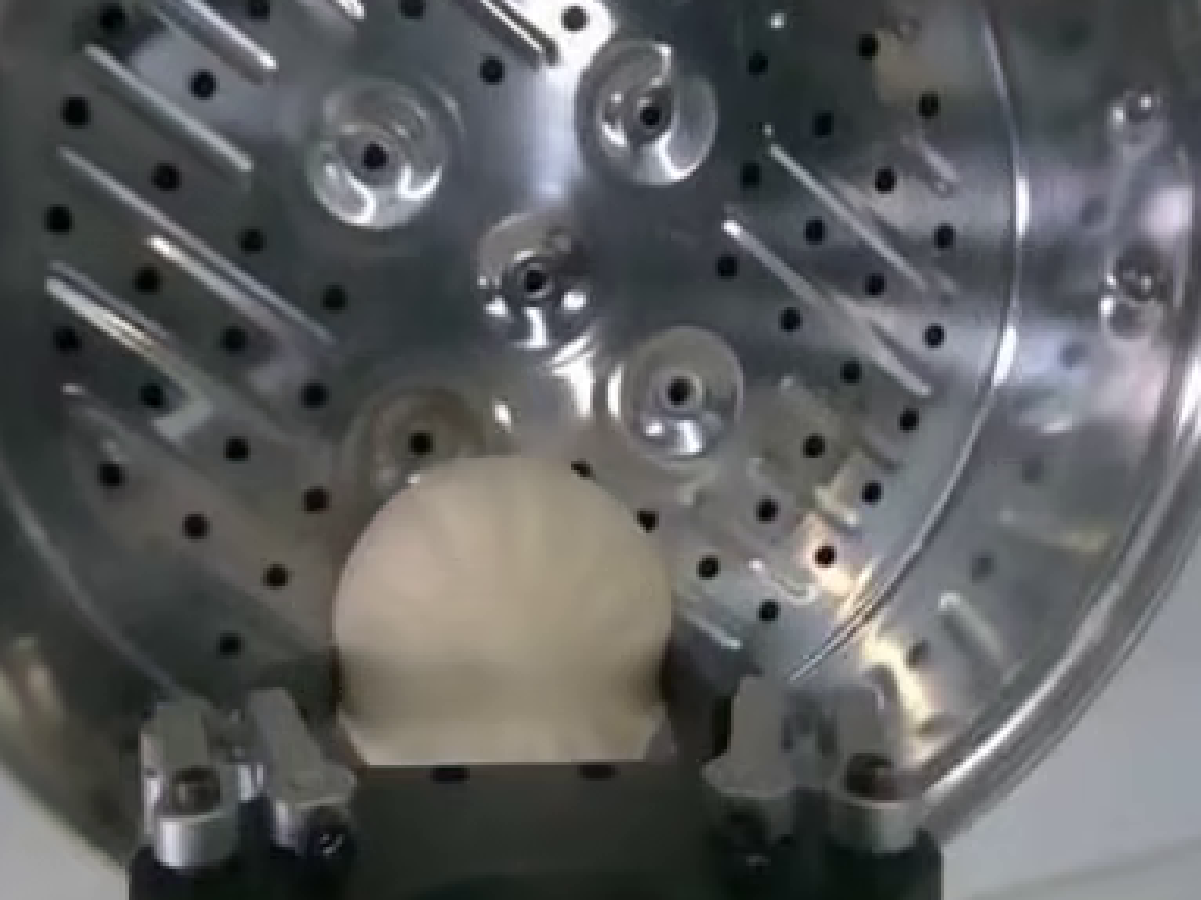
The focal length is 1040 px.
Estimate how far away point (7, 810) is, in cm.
42.5
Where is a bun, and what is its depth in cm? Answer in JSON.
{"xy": [500, 613], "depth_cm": 22.8}
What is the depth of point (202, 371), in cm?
25.8
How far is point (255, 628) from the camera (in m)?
0.28
